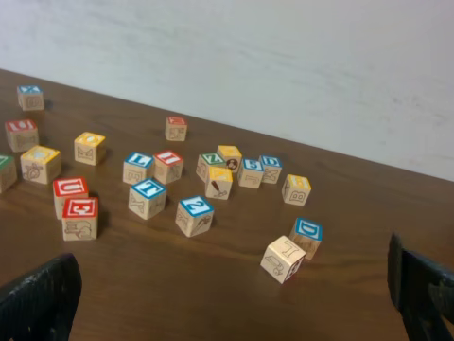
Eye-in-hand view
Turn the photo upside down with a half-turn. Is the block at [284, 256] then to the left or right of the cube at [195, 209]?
left
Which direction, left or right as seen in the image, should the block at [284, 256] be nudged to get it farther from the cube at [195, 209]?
right
